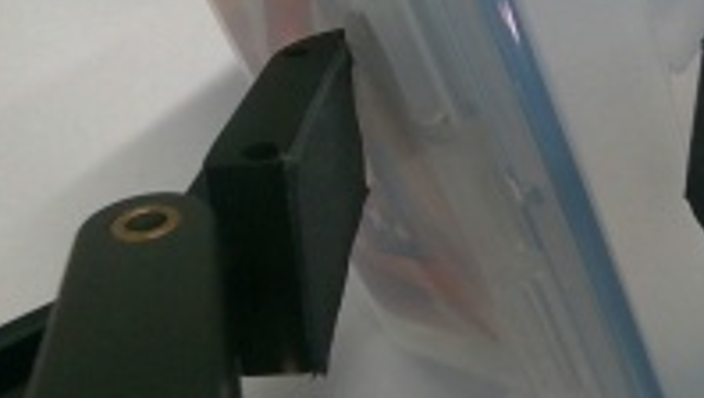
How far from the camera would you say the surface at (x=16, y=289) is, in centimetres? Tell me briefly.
The camera is separated from the surface at (x=16, y=289) by 15.1cm.
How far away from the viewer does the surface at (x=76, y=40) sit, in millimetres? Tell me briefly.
Seen from the camera, the surface at (x=76, y=40) lies at a depth of 173mm.
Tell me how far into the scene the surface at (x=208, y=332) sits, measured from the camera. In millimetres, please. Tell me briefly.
From where the picture was taken, the surface at (x=208, y=332) is about 64mm away.
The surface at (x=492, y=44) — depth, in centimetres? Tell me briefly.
The surface at (x=492, y=44) sits 8.6cm from the camera.
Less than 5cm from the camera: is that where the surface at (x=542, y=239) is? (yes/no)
no
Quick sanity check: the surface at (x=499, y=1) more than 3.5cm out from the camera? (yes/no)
yes
